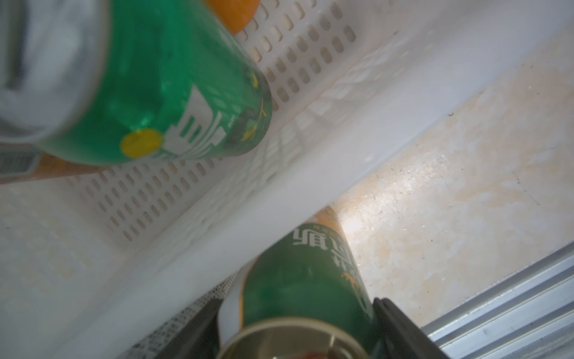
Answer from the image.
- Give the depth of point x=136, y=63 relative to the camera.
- 41 mm
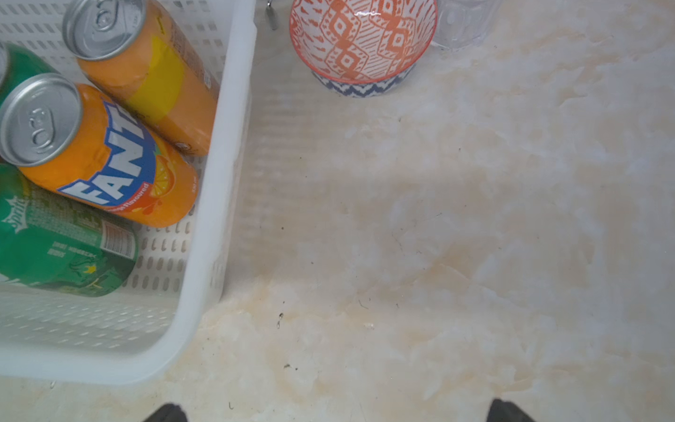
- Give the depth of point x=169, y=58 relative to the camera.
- 205 mm
